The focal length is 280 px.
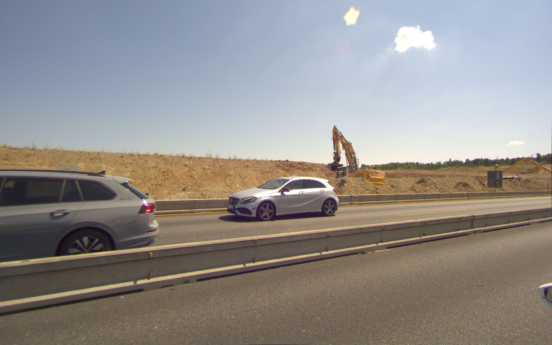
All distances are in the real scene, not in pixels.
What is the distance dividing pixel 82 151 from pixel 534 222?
41.3 m

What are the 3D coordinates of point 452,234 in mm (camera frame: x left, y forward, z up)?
(-4527, 7340, -1482)

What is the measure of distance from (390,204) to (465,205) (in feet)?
12.4

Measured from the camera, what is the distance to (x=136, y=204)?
178 inches

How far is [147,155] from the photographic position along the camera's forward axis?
3797cm

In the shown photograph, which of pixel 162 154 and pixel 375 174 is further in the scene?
pixel 162 154

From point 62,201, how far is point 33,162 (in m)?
34.9

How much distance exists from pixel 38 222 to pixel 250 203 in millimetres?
6522

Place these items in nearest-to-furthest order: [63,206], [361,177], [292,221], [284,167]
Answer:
[63,206], [292,221], [361,177], [284,167]

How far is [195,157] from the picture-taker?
135 feet

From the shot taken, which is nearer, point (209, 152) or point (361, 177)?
point (361, 177)

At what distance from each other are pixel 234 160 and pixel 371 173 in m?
22.2

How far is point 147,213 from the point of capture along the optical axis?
4.57 meters

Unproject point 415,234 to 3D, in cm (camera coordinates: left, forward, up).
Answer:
(-319, 656, -133)

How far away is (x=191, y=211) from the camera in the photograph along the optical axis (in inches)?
196

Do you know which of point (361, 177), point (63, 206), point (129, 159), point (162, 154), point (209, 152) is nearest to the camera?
point (63, 206)

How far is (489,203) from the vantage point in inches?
631

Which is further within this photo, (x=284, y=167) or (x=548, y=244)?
(x=284, y=167)

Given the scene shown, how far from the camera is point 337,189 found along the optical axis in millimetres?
10937

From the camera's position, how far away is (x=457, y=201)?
1709cm

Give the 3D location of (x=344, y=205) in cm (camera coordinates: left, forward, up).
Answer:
(-260, 1104, -116)

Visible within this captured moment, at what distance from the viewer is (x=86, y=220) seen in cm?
412

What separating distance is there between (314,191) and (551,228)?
722cm
